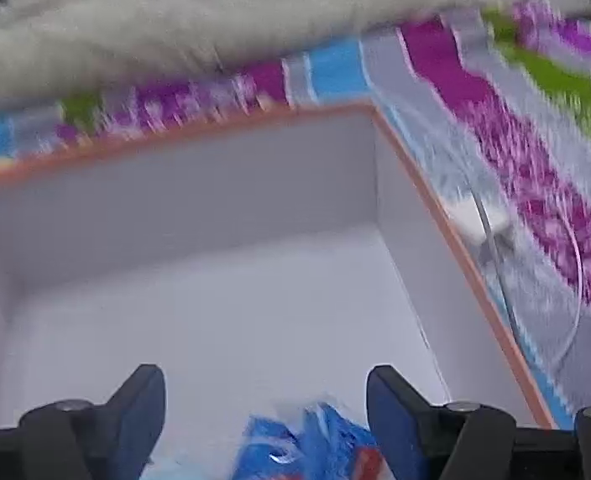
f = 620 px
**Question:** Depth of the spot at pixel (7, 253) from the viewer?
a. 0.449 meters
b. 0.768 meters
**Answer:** a. 0.449 meters

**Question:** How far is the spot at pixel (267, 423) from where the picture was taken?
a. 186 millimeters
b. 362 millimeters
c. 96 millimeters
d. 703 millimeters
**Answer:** b. 362 millimeters

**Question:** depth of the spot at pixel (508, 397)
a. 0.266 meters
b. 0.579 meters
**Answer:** a. 0.266 meters

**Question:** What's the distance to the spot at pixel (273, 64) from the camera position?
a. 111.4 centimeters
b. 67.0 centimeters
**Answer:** b. 67.0 centimeters

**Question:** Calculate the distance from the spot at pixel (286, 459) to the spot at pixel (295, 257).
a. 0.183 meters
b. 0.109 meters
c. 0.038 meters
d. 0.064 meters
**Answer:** a. 0.183 meters

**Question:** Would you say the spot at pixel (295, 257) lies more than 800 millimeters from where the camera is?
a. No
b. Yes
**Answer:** a. No

